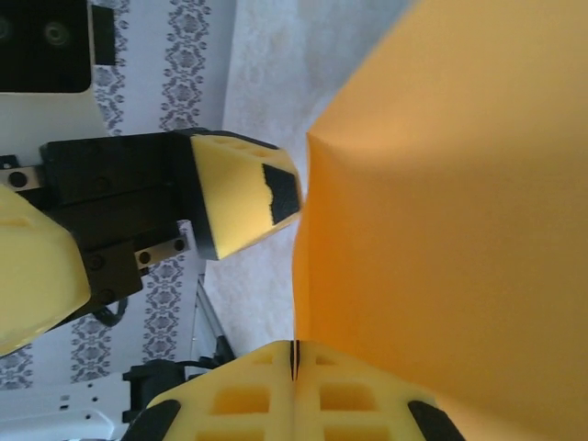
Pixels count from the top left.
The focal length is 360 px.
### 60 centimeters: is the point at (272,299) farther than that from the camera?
no

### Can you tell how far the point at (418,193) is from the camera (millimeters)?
221 millimeters

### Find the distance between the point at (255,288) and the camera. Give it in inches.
18.7 inches

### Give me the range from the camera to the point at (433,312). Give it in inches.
8.1 inches

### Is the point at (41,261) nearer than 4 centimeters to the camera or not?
no

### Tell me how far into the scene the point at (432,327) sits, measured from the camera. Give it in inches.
8.1 inches

